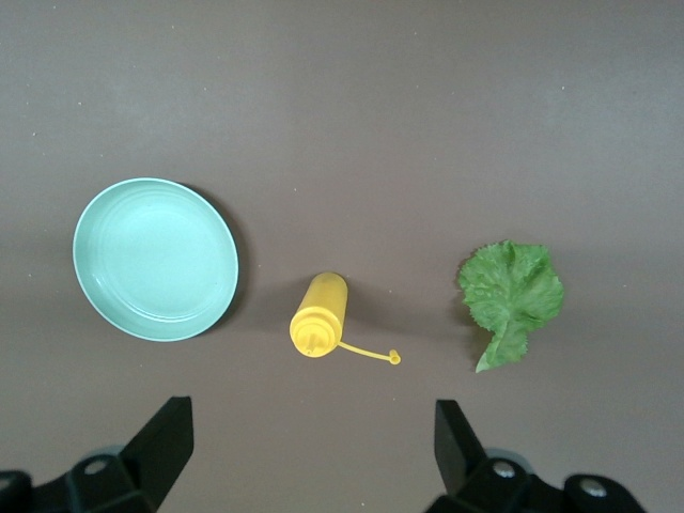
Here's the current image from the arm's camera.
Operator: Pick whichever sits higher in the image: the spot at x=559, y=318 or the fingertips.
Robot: the spot at x=559, y=318
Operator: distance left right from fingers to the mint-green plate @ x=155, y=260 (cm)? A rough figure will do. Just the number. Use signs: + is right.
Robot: -22
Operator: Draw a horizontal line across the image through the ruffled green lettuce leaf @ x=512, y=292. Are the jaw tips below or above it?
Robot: below
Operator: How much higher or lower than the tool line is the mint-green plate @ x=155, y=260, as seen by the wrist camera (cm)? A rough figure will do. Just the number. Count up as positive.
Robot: +2
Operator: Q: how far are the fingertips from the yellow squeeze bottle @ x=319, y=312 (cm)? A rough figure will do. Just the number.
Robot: 21
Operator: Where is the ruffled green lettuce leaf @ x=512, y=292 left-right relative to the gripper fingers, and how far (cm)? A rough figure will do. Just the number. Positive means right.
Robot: +21
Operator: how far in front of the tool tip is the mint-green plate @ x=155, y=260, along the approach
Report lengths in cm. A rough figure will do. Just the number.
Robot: 35
